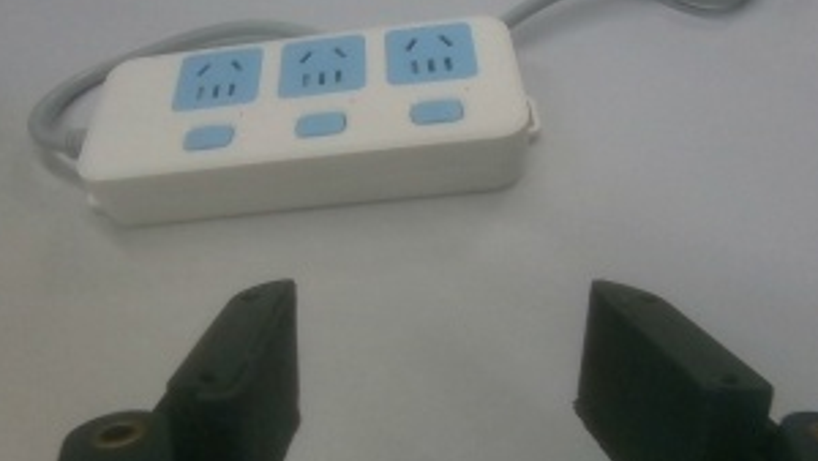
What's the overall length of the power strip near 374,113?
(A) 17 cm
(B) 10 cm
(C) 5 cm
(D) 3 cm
(A) 17 cm
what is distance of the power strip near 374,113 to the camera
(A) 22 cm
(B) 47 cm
(A) 22 cm
